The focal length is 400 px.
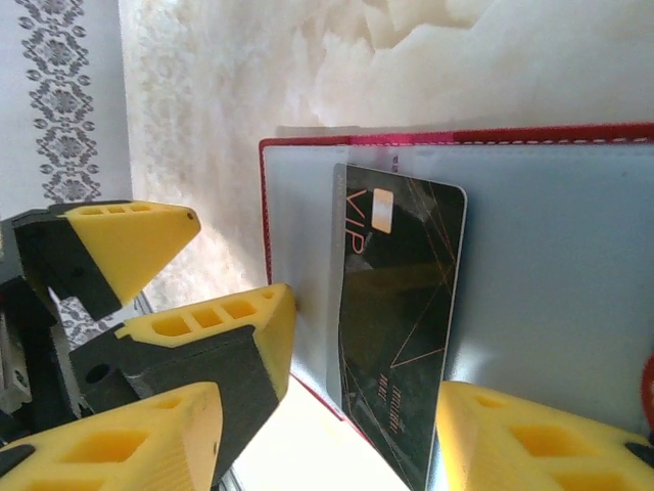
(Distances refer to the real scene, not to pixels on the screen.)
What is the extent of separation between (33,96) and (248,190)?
1.578ft

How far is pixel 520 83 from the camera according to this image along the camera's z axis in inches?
3.30

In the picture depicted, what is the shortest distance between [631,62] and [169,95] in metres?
0.33

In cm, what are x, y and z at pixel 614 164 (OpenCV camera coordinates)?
(5.1, -1.5, 7.1)

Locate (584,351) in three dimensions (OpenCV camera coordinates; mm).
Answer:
(51, 20, 79)

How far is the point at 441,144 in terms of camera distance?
0.10 m

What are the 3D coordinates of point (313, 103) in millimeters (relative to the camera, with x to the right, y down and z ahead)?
(-5, -55, 150)

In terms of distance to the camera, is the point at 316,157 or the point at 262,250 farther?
the point at 262,250

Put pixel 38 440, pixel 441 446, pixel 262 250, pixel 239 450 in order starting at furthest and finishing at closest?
pixel 262 250
pixel 239 450
pixel 441 446
pixel 38 440

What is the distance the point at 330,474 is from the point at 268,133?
0.501ft

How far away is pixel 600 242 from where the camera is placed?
2.90 inches

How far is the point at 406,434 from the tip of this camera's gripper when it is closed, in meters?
0.04

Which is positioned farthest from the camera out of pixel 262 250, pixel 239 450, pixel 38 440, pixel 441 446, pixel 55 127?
pixel 55 127

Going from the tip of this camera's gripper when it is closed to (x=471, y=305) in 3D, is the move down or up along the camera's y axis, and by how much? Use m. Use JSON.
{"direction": "up", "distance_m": 0.022}

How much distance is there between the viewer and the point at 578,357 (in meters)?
0.08

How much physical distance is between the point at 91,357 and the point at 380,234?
0.09 m

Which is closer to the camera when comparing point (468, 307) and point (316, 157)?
point (468, 307)

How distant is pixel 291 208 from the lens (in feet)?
0.56

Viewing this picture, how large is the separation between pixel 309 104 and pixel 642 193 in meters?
0.11

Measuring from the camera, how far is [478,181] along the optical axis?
0.09 m

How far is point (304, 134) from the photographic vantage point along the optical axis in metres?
0.16

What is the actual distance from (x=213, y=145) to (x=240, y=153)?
45 mm

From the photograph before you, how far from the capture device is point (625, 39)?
0.07 metres

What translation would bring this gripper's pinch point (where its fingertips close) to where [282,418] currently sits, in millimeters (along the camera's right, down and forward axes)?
(-24, 52, 114)

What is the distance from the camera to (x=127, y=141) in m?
0.58

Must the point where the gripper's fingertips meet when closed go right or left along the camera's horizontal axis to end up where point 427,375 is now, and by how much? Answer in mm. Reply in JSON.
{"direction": "right", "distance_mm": 27}

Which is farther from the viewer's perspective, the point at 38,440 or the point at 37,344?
the point at 37,344
